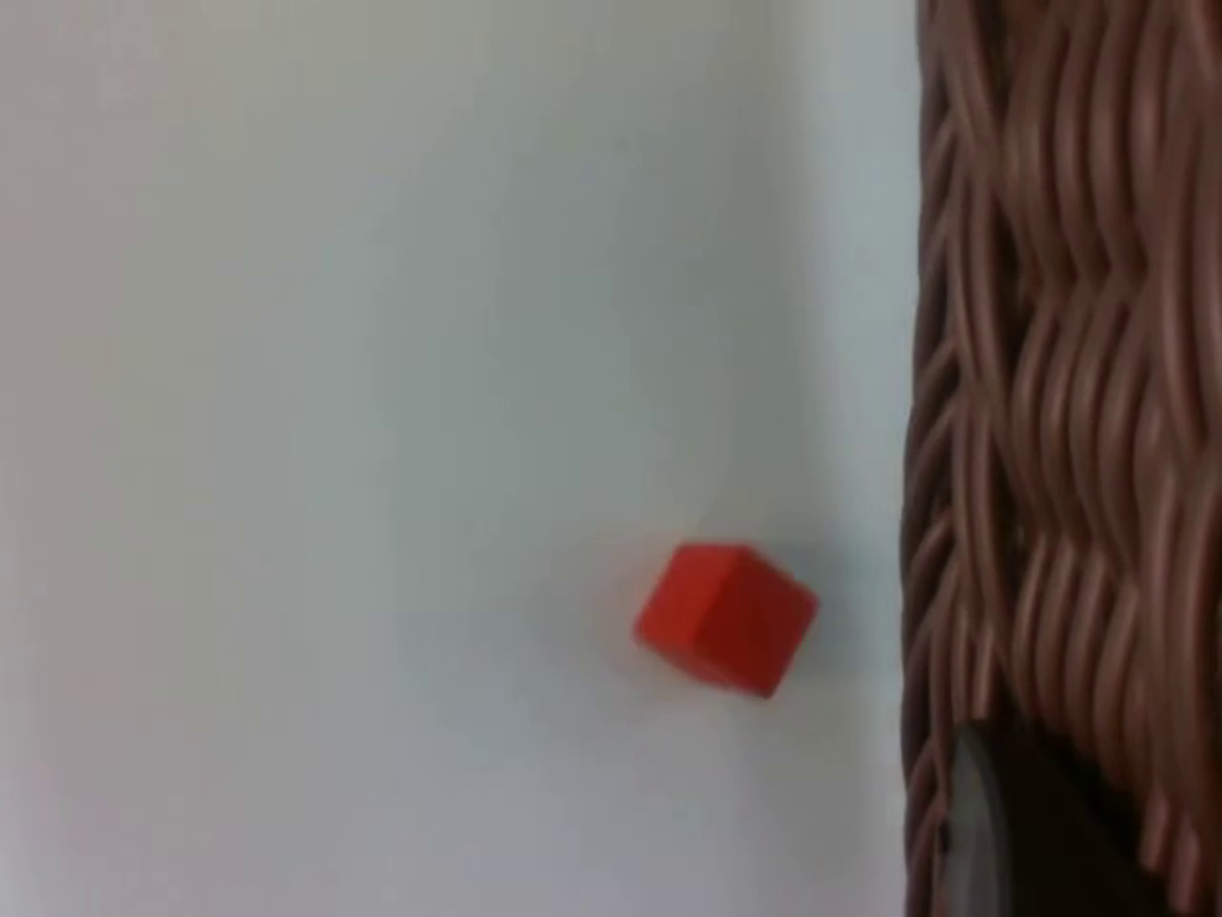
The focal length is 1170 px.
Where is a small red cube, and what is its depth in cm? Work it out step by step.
Pixel: (726, 618)
Endpoints: (659, 575), (794, 655)
Span in the image = sqrt((794 - 659)^2 + (655 - 575)^2) = 157 px
Actual span: about 4.3 cm
Distance from the camera = focal length * actual span / span in the image = 1170 * 4.3 / 157 = 32.0 cm
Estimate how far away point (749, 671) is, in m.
0.306
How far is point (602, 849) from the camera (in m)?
0.313
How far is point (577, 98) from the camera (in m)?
0.323
